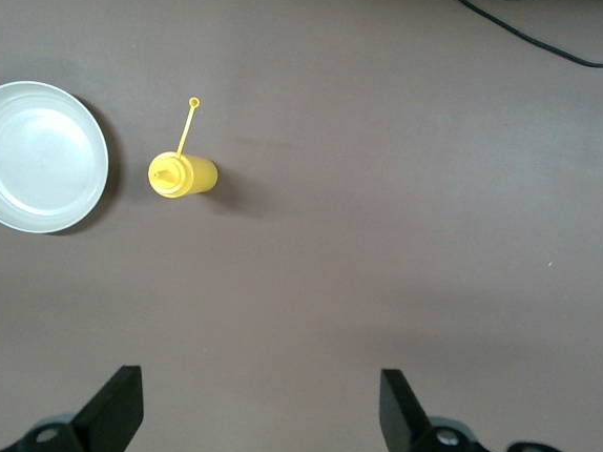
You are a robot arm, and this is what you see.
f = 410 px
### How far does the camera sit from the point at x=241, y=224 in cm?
56.4 cm

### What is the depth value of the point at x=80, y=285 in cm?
57.1 cm

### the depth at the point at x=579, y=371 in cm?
60.0 cm

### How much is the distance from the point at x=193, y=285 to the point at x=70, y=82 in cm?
32.2 cm

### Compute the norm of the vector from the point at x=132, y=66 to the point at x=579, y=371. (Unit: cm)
76.7 cm

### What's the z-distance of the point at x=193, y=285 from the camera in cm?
57.4 cm

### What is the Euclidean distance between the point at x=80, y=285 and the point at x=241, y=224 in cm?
24.9 cm

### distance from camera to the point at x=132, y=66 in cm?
53.7 cm

